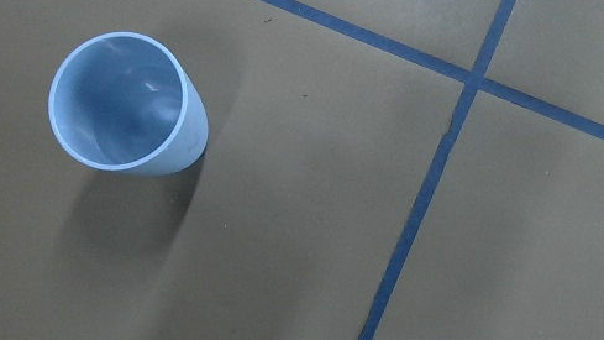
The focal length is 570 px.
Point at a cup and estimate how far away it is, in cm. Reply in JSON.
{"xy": [126, 110], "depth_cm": 40.1}
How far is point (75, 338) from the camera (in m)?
0.404
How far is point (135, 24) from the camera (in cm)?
43.3
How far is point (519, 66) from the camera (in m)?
0.419
